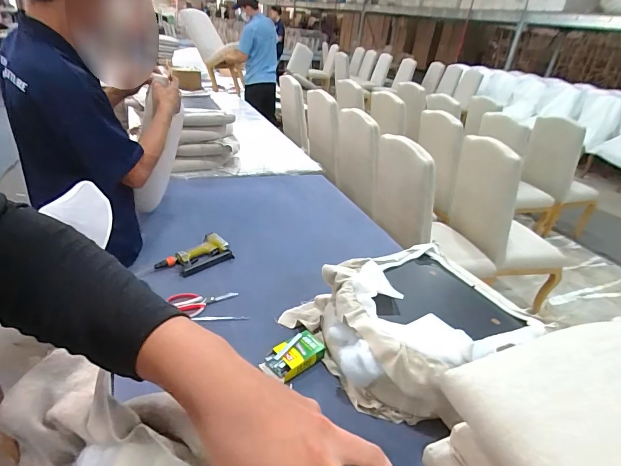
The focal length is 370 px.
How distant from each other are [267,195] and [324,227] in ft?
1.080

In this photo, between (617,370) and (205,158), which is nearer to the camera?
(617,370)

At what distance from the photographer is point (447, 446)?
63.3 cm

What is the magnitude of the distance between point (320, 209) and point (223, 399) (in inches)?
58.35

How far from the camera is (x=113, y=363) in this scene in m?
0.300

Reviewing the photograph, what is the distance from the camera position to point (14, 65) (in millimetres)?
844

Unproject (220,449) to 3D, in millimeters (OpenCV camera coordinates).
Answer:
(-59, 142, 246)

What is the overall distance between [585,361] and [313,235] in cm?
115.1

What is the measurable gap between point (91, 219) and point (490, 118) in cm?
275.7

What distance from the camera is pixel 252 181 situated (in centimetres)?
187.3

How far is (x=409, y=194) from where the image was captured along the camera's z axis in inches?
70.84

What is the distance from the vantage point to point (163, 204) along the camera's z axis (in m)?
1.587

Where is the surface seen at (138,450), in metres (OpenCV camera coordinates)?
(-0.147, 0.187, 0.321)

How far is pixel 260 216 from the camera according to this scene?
1664 mm

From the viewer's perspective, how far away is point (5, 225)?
0.302m

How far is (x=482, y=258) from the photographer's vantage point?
191.5cm

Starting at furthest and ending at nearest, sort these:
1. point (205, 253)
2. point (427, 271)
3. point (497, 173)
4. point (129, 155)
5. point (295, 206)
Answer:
point (497, 173) → point (295, 206) → point (205, 253) → point (427, 271) → point (129, 155)

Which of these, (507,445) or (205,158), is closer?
(507,445)

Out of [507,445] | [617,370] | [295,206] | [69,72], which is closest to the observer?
[507,445]

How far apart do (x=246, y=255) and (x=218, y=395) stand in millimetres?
1222

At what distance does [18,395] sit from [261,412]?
31.4 centimetres

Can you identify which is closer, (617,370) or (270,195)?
(617,370)

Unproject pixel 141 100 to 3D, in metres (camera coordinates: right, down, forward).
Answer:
(-0.809, -0.631, 1.787)
